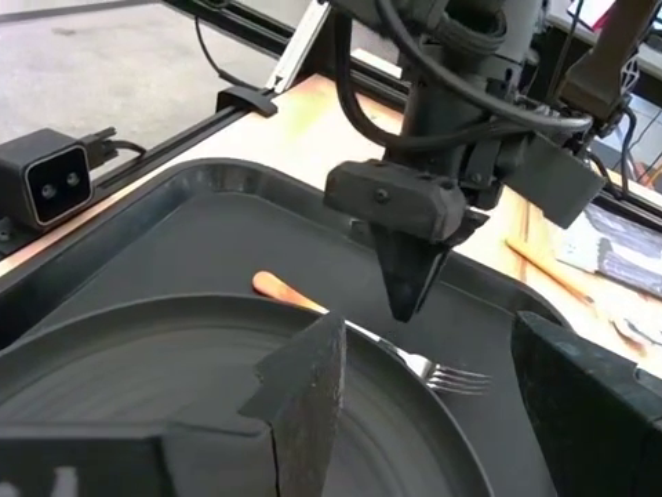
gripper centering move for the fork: 26 millimeters to the right / 135 millimeters down.
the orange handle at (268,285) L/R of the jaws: Left.
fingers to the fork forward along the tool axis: 162 millimeters.
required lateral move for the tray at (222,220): Left.
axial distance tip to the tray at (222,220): 237 millimeters.
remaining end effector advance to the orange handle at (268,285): 187 millimeters.
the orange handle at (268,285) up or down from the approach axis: Down.
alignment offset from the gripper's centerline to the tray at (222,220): 142 millimeters to the left / 45 millimeters down.
